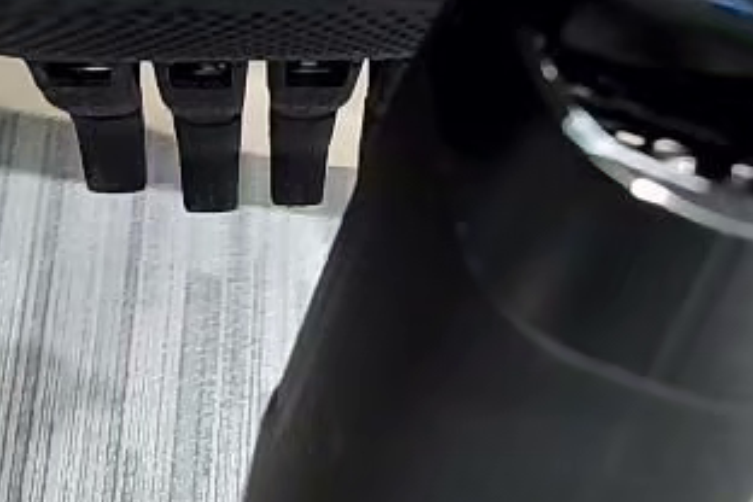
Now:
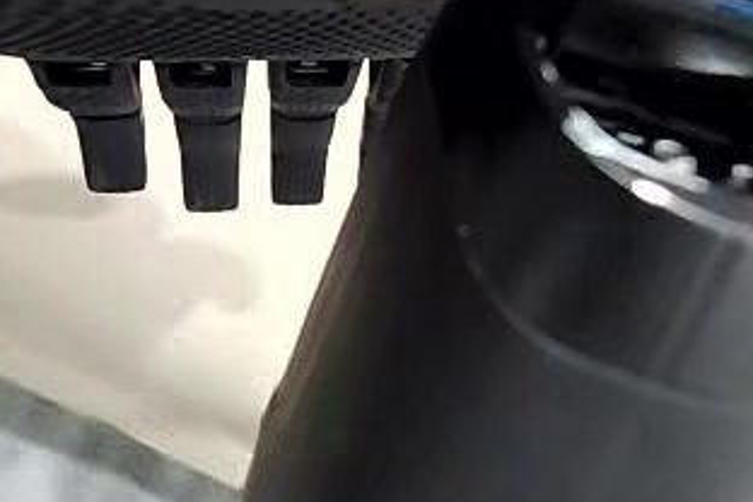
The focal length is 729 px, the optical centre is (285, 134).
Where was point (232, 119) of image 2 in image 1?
on the gripper
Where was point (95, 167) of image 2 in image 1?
on the gripper
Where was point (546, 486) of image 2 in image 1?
on the gripper
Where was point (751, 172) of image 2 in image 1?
on the gripper
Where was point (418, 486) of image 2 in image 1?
on the gripper
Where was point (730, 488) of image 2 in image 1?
on the gripper
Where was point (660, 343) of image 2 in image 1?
on the gripper
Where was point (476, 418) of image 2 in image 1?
on the gripper
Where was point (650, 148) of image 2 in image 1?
on the gripper
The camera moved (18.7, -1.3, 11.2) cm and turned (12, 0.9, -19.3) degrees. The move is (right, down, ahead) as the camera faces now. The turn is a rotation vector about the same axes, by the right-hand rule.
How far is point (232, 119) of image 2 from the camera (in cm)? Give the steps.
In image 1: it moves with the camera, so can't triangulate
Depth ≈ 15.2 cm
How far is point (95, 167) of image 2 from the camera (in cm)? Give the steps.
In image 1: it moves with the camera, so can't triangulate
Depth ≈ 17.7 cm
